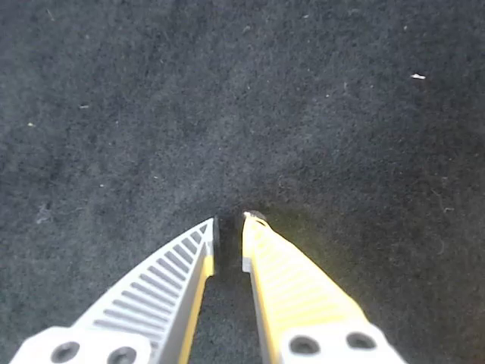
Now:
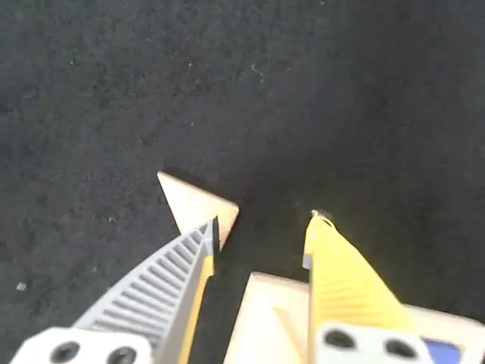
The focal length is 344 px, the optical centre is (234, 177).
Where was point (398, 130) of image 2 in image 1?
out of view
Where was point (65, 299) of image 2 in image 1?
[463, 85]
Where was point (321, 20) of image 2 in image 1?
out of view
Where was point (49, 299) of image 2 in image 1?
[447, 81]
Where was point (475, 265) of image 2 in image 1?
out of view
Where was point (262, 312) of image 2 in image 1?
out of view
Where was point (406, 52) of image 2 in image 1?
out of view
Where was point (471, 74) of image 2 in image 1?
out of view
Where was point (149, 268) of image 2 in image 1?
on the gripper
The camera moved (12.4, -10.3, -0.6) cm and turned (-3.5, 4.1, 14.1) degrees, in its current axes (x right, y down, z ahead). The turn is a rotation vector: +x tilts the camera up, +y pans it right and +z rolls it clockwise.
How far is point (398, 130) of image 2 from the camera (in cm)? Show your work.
In image 1: out of view, so can't triangulate
Depth ≈ 13.7 cm
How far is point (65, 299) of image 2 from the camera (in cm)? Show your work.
In image 1: (463, 85)
Lens distortion: small
With the camera's turn undone = (463, 85) rotated by (3.5, -4.1, -14.1) degrees = (403, 17)
Disparity in x = 403 - 65 = 338 px
Pixels from centre = 403 - 234 = 169 px
Depth = (focal length · move right - pixels from centre · move ahead) / disparity = (344 · 12.4 - 169 · (-0.6)) / 338 = (4265.6 - (-101.4)) / 338 = 4367 / 338 = 12.9 cm
